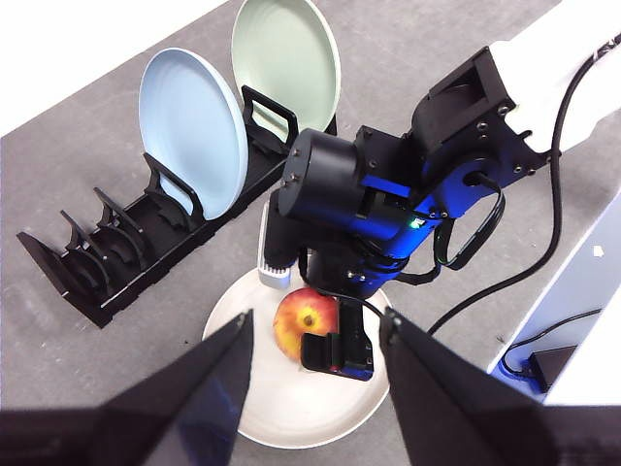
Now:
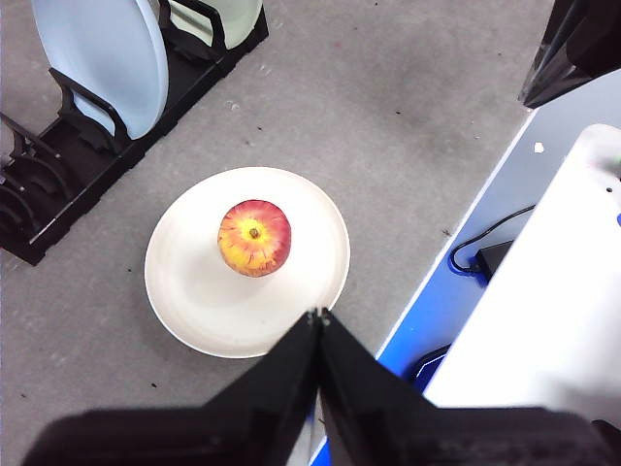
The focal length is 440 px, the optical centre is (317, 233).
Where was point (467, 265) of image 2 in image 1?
[519, 368]
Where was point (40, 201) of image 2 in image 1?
[116, 268]
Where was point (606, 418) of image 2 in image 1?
out of view
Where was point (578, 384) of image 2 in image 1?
out of view
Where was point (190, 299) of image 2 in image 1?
hidden
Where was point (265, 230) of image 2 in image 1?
[319, 319]
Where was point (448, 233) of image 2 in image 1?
[503, 340]
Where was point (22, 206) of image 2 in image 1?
[100, 271]
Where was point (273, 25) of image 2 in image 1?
[341, 127]
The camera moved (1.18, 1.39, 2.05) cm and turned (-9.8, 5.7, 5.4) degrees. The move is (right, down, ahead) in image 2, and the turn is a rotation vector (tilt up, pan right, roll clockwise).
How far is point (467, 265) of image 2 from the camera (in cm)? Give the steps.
Same point in image 1: (519, 368)
Lens distortion: small
Corrected for the turn = (519, 368) rotated by (9.8, -5.7, -5.4) degrees = (470, 269)
Shift in y = 269 - 265 = 4 px, too small to triangulate
Depth: about 121.4 cm
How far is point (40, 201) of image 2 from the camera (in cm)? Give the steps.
Same point in image 1: (116, 268)
Lens distortion: small
Corrected for the turn = (116, 268) rotated by (9.8, -5.7, -5.4) degrees = (62, 214)
Shift in x = 62 - 40 = 22 px
Pixels from centre = 62 - 317 = -255 px
Depth = (focal length * move right - pixels from centre * move ahead) / shift = (440 * 1.18 - (-255) * 2.05) / 22 = (519.2 - (-522.75)) / 22 = 1041.95 / 22 = 47.4 cm
